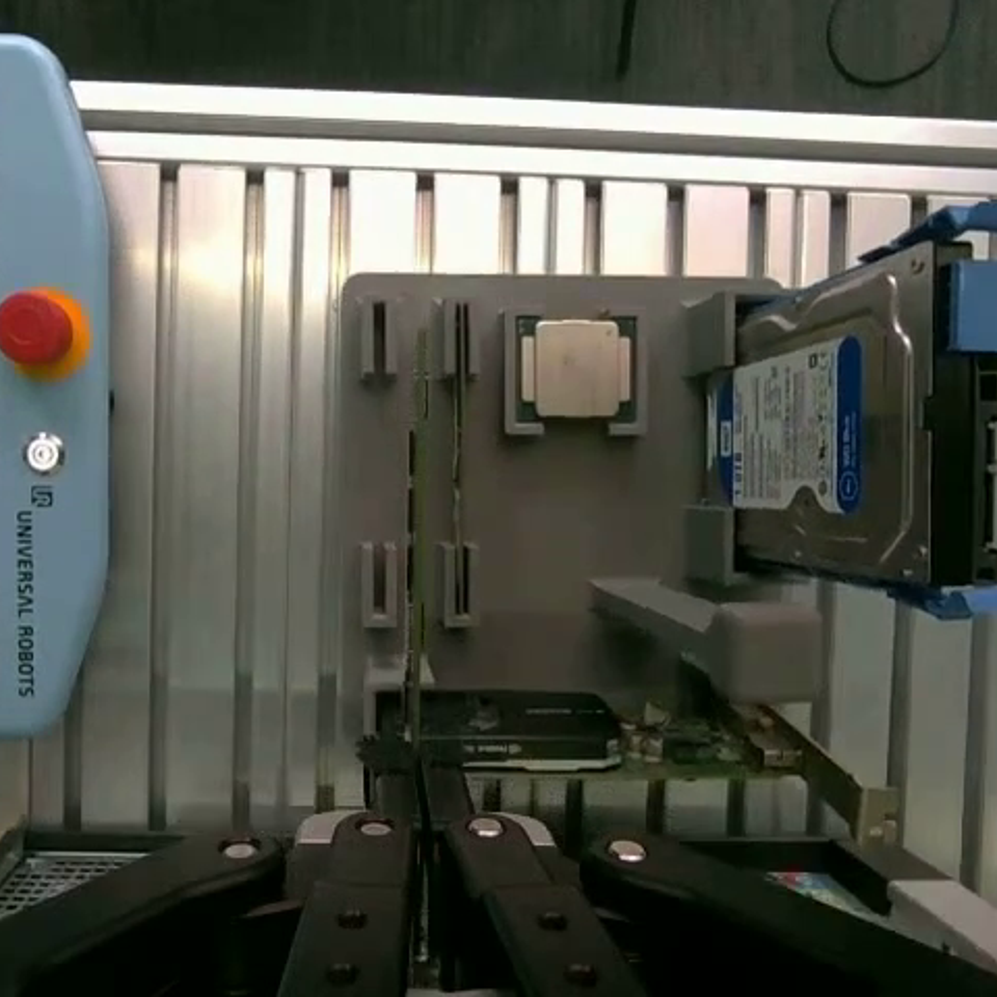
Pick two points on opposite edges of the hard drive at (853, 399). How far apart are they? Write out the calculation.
Physical size ≈ 10.2 cm
Endpoints: (853, 271), (853, 578)
Apparent size = 578 - 271 = 307 px
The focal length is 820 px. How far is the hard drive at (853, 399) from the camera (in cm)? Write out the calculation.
Depth = focal length × physical size / apparent size = 820 × 10.2 / 307 = 27.2 cm
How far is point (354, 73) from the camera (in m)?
1.23
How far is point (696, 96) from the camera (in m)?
1.25
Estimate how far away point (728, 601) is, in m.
0.39
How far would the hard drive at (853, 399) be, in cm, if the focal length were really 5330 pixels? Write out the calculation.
Depth = focal length × physical size / apparent size = 5330 × 10.2 / 307 = 177.1 cm
